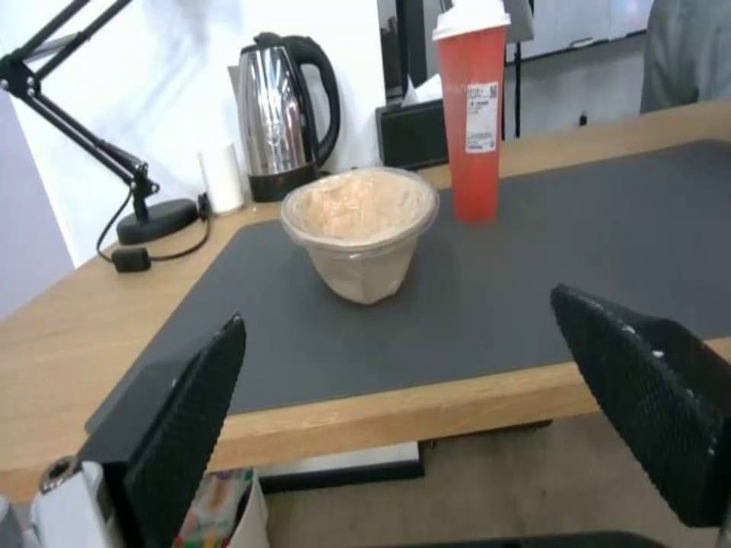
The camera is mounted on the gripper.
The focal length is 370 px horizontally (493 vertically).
What is the true 3D distance from the spot at pixel <20, 281> to the spot at pixel <658, 220> in centimetres? Return JSON.

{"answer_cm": 120.5}

What is the depth value of the spot at pixel <619, 258> in centimetres? Return JSON.

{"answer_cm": 35.6}

What's the depth to the spot at pixel <20, 281> in centimetres? Return JSON.

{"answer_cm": 86.5}

Pick the nearer of the spot at pixel <143, 485> and the spot at pixel <472, 476>. Return JSON.

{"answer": "spot at pixel <143, 485>"}

